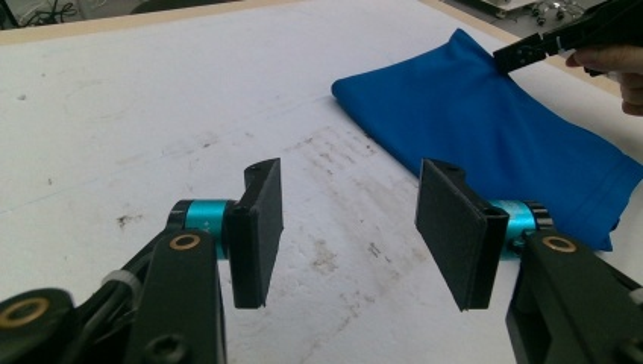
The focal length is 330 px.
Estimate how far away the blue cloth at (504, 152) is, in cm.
25.8
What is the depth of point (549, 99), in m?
0.355
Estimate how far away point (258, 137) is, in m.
0.251
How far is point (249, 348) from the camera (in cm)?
15.1
